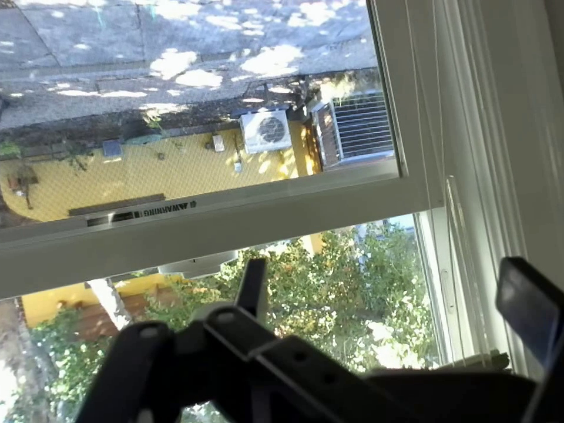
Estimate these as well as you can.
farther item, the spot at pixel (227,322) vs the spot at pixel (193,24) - the spot at pixel (193,24)
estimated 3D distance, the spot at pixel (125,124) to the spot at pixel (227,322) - 39 centimeters
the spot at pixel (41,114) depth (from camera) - 44 centimeters
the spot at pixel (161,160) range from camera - 46 centimeters
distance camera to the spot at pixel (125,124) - 46 centimeters
